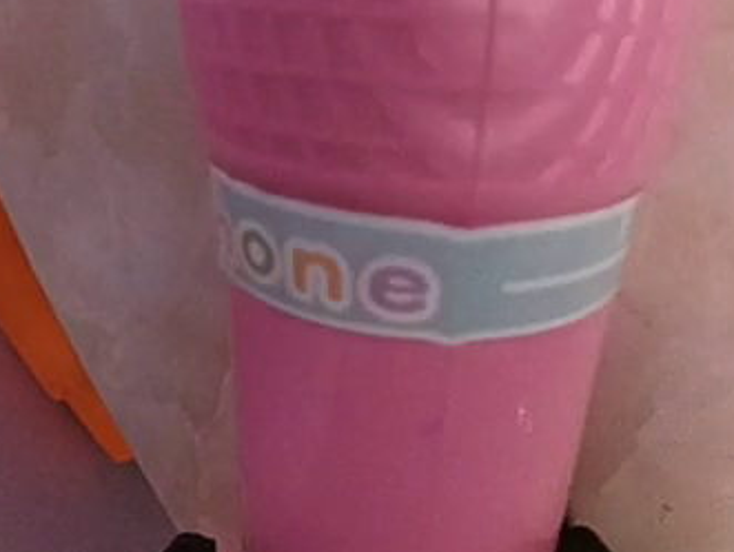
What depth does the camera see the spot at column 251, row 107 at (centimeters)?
Approximately 6.4 centimeters.
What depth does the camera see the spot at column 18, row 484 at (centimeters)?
Approximately 15.2 centimeters.
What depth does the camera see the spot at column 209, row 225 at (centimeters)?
Approximately 11.2 centimeters.
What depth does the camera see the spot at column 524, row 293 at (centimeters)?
Approximately 6.6 centimeters.
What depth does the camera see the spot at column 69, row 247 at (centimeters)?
Approximately 12.6 centimeters.
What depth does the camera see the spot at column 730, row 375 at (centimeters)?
Approximately 8.5 centimeters.
